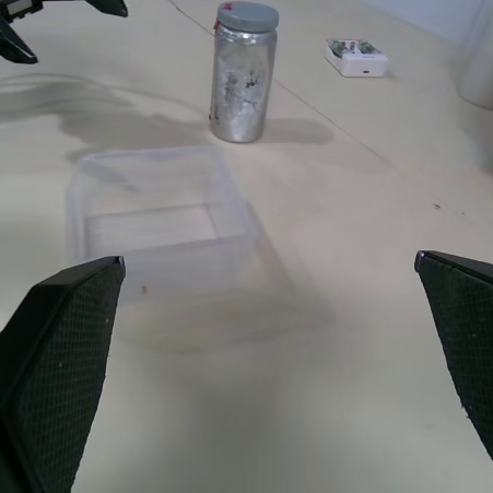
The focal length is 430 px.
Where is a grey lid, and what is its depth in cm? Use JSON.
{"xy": [244, 16], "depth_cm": 34.0}
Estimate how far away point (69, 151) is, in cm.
37.7
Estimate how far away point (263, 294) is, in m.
0.28
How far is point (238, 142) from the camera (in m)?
0.41
